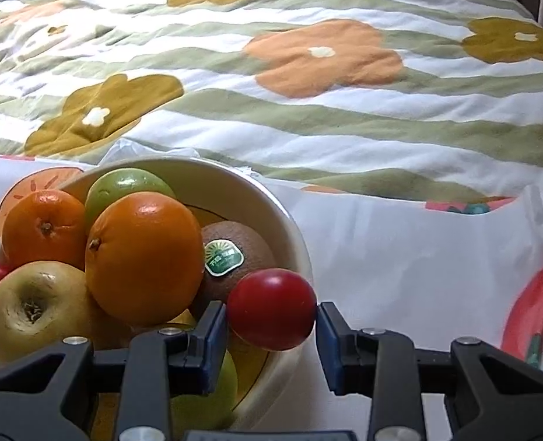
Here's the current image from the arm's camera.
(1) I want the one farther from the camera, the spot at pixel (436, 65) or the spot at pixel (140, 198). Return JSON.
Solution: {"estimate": "spot at pixel (436, 65)"}
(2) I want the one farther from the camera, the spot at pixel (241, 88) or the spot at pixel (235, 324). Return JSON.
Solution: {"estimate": "spot at pixel (241, 88)"}
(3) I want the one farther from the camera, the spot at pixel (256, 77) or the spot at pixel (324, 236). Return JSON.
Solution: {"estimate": "spot at pixel (256, 77)"}
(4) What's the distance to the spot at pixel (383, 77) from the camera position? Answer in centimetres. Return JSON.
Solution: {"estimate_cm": 68.2}
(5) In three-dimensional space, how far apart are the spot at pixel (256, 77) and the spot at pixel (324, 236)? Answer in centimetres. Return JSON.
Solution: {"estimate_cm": 51.0}
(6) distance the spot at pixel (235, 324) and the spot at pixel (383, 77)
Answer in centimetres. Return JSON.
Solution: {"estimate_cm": 63.8}
